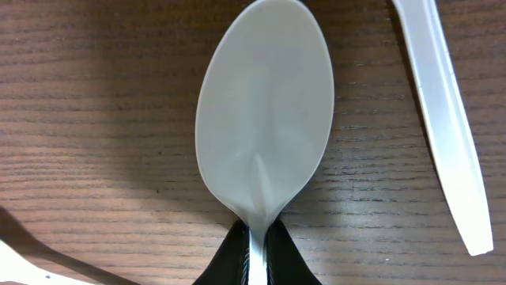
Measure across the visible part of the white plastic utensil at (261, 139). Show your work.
Physical size ≈ 4.1 cm
Endpoints: (196, 124), (322, 153)
Apparent size = √((322 - 196)² + (153 - 124)²) = 129 px
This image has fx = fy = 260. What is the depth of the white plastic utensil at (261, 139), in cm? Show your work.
Distance from the camera = focal length × physical size / apparent size = 260 × 4.1 / 129 = 8.3 cm
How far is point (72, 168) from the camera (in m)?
0.092
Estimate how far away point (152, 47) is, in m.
0.073
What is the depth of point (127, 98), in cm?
8.0
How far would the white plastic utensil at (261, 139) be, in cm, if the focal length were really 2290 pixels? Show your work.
Distance from the camera = focal length × physical size / apparent size = 2290 × 4.1 / 129 = 72.8 cm
